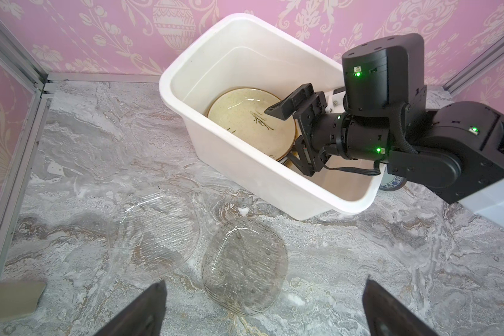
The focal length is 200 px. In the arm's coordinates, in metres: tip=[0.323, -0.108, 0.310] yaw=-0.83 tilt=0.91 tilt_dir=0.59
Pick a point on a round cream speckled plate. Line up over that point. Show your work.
Round cream speckled plate: pixel (237, 110)
Where the gripper would land: (231, 280)
Error right in the picture ~ -0.008 m, after correcting for the viewing angle (in raw pixels, the point is right of the landing spot)
Error up in the picture ~ 0.304 m
Picture right, in the arm's axes = (cos(yaw), sin(yaw)) = (cos(-0.83), sin(-0.83)) = (0.675, -0.738)
Picture up, in the arm's axes = (-sin(yaw), cos(yaw)) = (0.738, 0.675)
Move = error right * picture right + error up * picture up = -0.008 * (0.675, -0.738) + 0.304 * (0.738, 0.675) = (0.219, 0.211) m
New position = tip + move = (0.323, -0.108) + (0.219, 0.211) = (0.542, 0.103) m
Distance to move = sqrt(0.219**2 + 0.211**2) = 0.304 m
Lined up before moving (within 0.02 m)? 0.304 >= 0.02, so no
